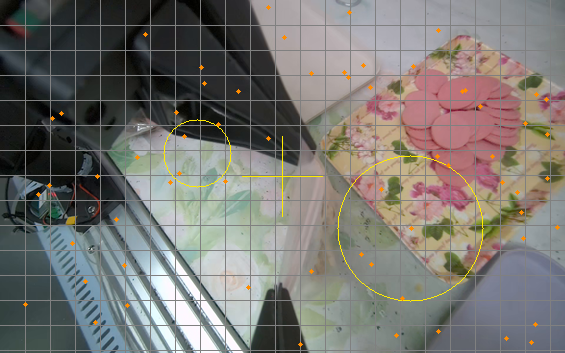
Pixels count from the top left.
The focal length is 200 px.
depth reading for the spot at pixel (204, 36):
6.7 cm.
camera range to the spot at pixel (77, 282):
25.3 cm.
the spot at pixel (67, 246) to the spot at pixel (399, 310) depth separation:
6.2 cm.
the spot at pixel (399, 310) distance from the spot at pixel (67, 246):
42.6 cm.
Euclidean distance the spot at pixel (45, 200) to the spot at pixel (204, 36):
38.5 cm.
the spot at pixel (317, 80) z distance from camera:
32.5 cm.
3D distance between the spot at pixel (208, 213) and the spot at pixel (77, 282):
18.3 cm.
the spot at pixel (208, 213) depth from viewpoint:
26.7 cm.
